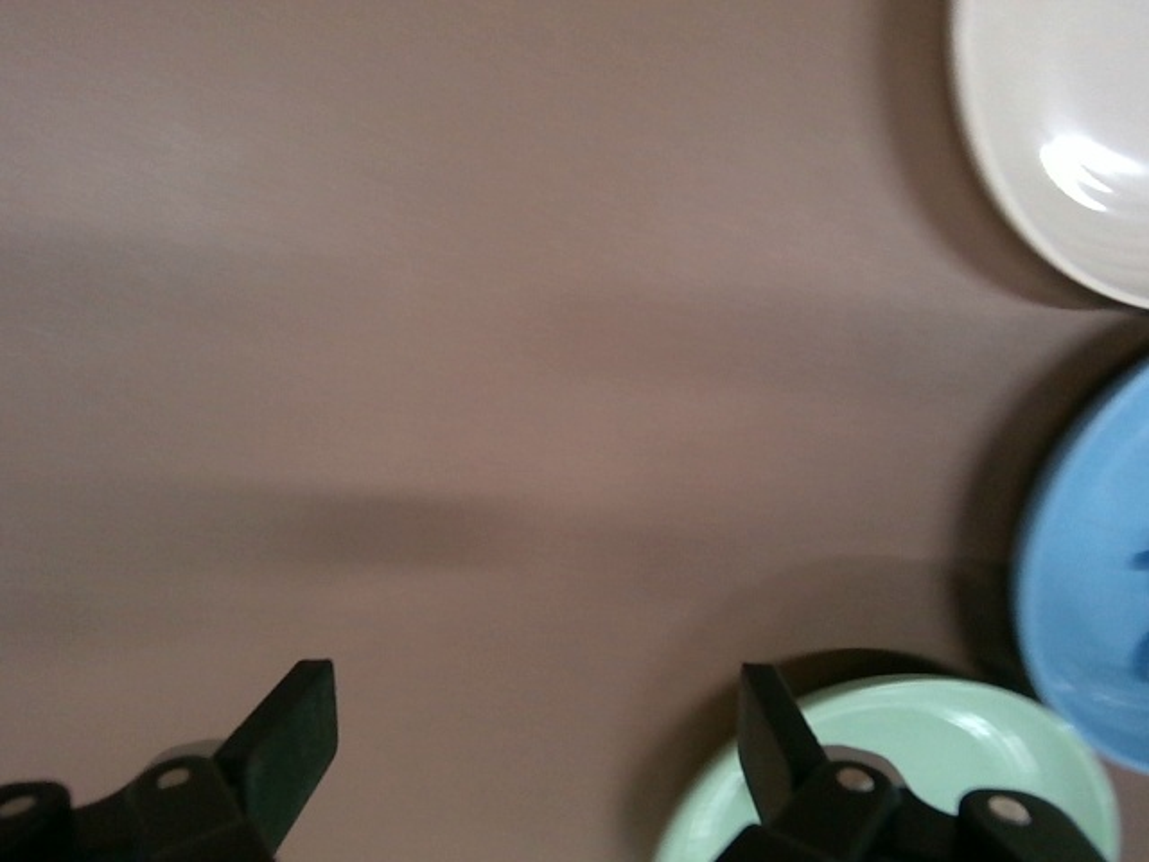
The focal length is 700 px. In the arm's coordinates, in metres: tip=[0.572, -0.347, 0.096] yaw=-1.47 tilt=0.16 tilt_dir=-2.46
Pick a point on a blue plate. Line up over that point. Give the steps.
Blue plate: pixel (1083, 561)
Going straight down, the gripper lands at: (529, 544)
Gap right in the image ~ 0.223 m
Gap up in the image ~ -0.015 m
Image right, in the arm's axes = (cos(yaw), sin(yaw)) = (cos(-1.47), sin(-1.47)) = (0.101, -0.995)
Image up, in the arm's axes = (-sin(yaw), cos(yaw)) = (0.995, 0.101)
Move = gap right * image right + gap up * image up = 0.223 * (0.101, -0.995) + (-0.015) * (0.995, 0.101) = (0.008, -0.223) m
Goal = tip + move = (0.572, -0.347) + (0.008, -0.223) = (0.580, -0.570) m
Length of the move = sqrt(0.008**2 + (-0.223)**2) = 0.223 m
Lined up before moving (within 0.02 m)? 0.223 >= 0.02, so no
